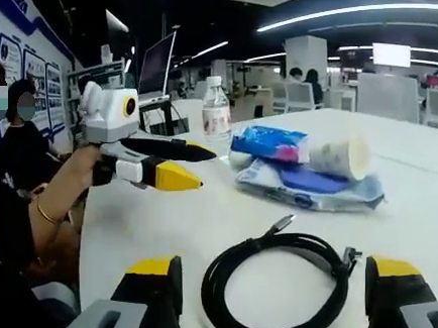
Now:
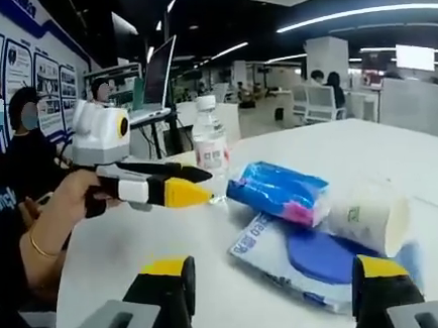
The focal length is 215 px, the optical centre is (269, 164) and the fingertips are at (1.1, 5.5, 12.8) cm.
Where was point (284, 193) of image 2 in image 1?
[276, 142]
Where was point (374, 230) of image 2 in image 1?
[341, 156]
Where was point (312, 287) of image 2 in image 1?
[301, 192]
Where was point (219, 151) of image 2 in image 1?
[224, 118]
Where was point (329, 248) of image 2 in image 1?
[312, 176]
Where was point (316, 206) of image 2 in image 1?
[300, 148]
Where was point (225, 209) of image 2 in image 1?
[227, 164]
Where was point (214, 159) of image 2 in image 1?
[220, 124]
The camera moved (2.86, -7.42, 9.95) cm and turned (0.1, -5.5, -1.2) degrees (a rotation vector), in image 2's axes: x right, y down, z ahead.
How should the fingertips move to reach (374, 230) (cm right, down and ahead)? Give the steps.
Match in image 1: (341, 156)
Lens distortion: too large to triangulate
Estimated depth ~ 18.8 cm
Right of the camera ~ 10.4 cm
Down from the camera ~ 6.6 cm
Offset = (right, down, depth) - fingertips = (10.4, 6.6, 18.8) - (1.1, 5.5, 12.8) = (9.3, 1.1, 6.0) cm
If I closed now, would that point be between the fingertips? no
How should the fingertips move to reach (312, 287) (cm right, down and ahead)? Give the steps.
Match in image 1: (301, 192)
Lens distortion: too large to triangulate
Estimated depth ~ 17.1 cm
Right of the camera ~ 3.9 cm
Down from the camera ~ 11.2 cm
Offset = (right, down, depth) - fingertips = (3.9, 11.2, 17.1) - (1.1, 5.5, 12.8) = (2.8, 5.7, 4.3) cm
If I closed now, would that point be between the fingertips? no
